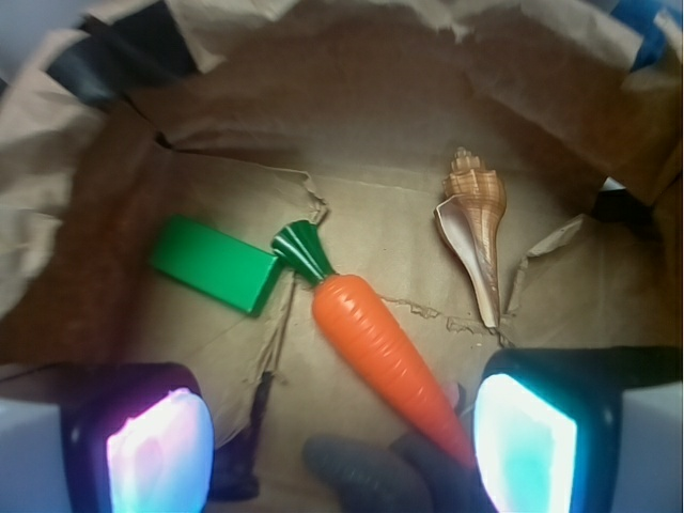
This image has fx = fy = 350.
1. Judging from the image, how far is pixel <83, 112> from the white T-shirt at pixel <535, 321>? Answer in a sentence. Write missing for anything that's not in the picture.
missing
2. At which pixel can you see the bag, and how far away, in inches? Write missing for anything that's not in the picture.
<353, 118>, 7.0 inches
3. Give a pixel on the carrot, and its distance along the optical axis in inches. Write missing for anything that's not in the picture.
<379, 347>, 5.8 inches
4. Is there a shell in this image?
yes
